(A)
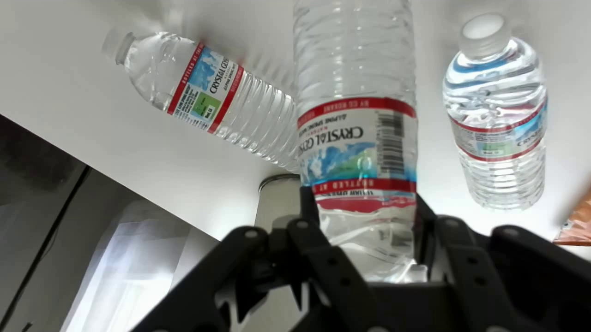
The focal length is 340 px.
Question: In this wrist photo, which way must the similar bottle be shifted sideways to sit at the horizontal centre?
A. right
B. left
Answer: A

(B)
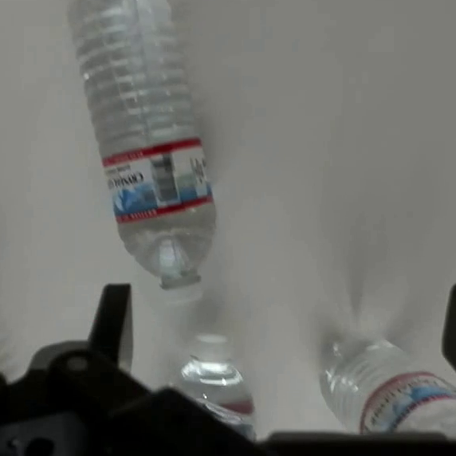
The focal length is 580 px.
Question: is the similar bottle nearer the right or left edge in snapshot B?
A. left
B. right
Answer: B

